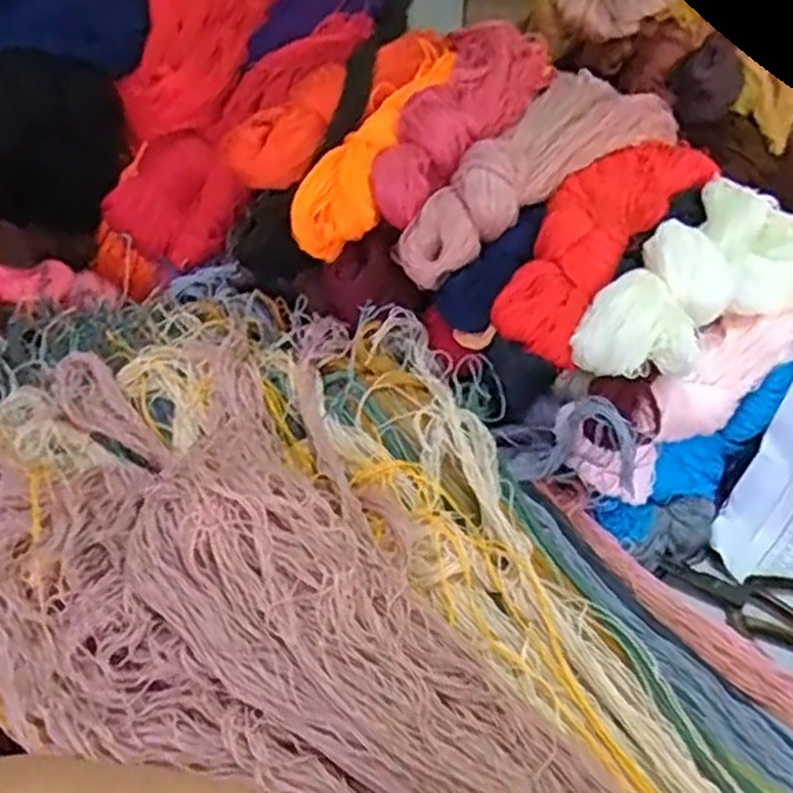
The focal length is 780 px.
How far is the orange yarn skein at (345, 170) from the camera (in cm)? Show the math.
Edges: (455, 56), (298, 246)
Real span: about 21.6 cm
Apparent span = sqrt((455 - 298)^2 + (246 - 56)^2) = 246 px
Distance from the camera = focal length * real span / apparent span = 780 * 21.6 / 246 = 68.5 cm
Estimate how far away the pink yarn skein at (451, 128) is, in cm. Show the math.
Edges: (532, 36), (380, 216)
Real span: about 20.6 cm
Apparent span = sqrt((532 - 380)^2 + (216 - 36)^2) = 236 px
Distance from the camera = focal length * real span / apparent span = 780 * 20.6 / 236 = 68.1 cm
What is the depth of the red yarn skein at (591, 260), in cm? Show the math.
Edges: (684, 143), (526, 349)
Real span: about 22.1 cm
Apparent span = sqrt((684 - 526)^2 + (349 - 143)^2) = 260 px
Distance from the camera = focal length * real span / apparent span = 780 * 22.1 / 260 = 66.3 cm
